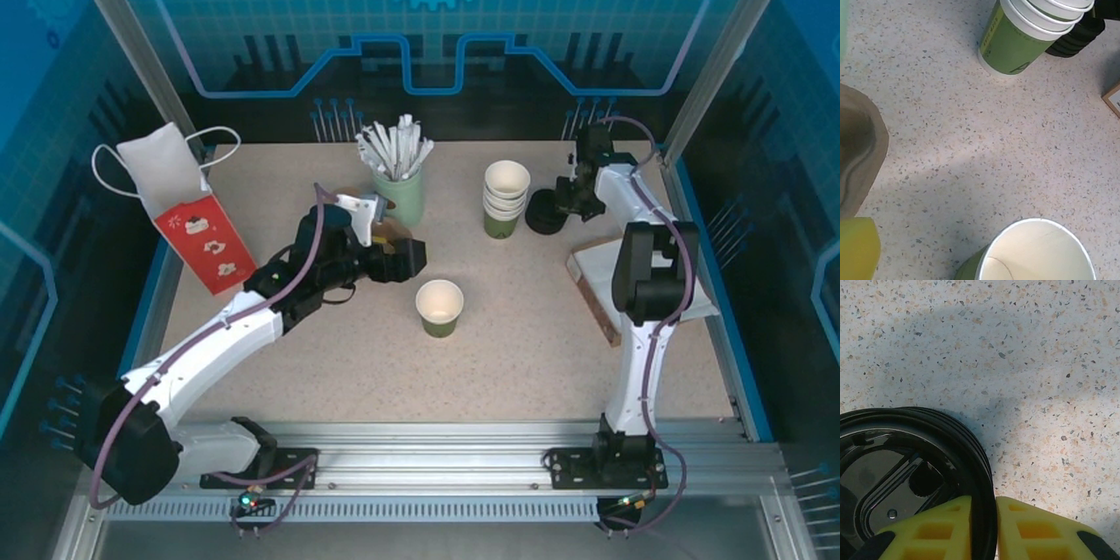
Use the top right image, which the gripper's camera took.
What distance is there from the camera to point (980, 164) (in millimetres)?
356

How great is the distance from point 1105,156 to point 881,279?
292mm

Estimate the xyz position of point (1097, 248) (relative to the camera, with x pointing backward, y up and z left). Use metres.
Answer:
(-0.364, -0.122, -0.131)

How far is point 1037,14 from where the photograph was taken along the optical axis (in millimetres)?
296

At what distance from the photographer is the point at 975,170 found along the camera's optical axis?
1.155ft

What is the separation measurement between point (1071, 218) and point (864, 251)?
1.015 ft

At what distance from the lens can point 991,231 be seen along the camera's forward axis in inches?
13.11

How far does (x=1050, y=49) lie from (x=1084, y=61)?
77 millimetres

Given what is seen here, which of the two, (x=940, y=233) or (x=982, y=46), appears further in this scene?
(x=982, y=46)

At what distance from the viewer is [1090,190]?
39.3cm

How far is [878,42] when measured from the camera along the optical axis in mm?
372

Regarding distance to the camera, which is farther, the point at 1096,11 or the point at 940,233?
the point at 1096,11

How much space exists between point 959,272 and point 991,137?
0.146 metres

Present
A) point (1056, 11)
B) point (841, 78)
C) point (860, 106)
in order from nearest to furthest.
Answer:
point (860, 106) < point (1056, 11) < point (841, 78)

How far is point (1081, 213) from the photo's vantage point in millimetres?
375

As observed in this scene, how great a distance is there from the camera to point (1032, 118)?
0.406 metres

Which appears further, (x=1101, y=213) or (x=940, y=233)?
(x=1101, y=213)

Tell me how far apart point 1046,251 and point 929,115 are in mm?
183

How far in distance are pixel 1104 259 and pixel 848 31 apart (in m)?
0.371

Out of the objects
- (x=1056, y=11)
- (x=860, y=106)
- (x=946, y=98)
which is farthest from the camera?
(x=946, y=98)

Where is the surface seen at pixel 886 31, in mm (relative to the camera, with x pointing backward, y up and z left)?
(-381, 121, 104)

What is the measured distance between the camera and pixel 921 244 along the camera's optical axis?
0.307 meters

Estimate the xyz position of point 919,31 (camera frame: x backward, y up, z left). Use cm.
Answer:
(-39.7, 12.8, 7.1)
